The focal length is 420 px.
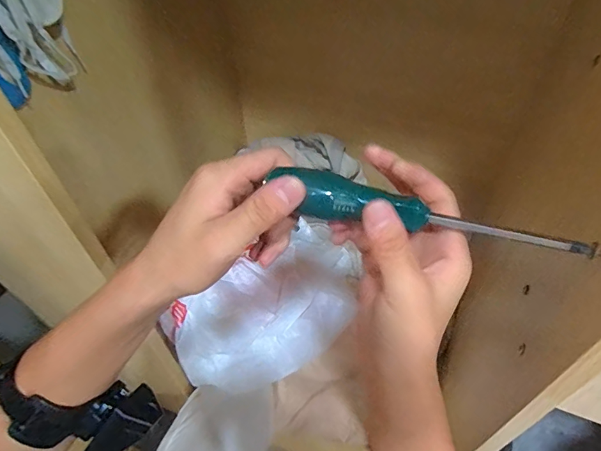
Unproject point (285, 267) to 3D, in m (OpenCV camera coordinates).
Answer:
(-0.023, 0.072, 0.720)

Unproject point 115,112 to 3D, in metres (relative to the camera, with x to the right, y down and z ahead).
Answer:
(-0.290, -0.177, 0.683)

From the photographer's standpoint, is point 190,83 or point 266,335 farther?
point 190,83

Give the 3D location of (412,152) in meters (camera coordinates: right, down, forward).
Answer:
(0.272, -0.175, 0.987)

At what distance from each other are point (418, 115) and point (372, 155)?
736 mm

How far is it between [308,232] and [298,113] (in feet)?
1.006

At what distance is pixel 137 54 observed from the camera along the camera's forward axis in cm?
67.8

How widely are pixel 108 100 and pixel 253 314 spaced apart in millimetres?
400

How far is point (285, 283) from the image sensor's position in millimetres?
706

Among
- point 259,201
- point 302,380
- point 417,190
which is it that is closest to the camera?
point 259,201

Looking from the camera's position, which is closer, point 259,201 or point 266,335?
point 259,201

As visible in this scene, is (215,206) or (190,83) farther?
(190,83)

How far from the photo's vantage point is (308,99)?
3.186 feet

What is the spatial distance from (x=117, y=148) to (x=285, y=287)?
0.353 meters

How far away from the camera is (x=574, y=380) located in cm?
25.9

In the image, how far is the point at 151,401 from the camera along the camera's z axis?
33.0 centimetres

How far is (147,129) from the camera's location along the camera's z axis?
28.59 inches

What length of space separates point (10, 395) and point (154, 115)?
1.724 feet

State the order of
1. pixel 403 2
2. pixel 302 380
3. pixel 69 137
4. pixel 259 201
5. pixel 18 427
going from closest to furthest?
pixel 259 201, pixel 18 427, pixel 69 137, pixel 302 380, pixel 403 2

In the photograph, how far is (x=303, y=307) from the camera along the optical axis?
662 mm

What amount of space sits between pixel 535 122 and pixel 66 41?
75.5 cm

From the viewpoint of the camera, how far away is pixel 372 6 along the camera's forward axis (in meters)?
0.827

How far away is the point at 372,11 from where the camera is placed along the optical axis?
833mm
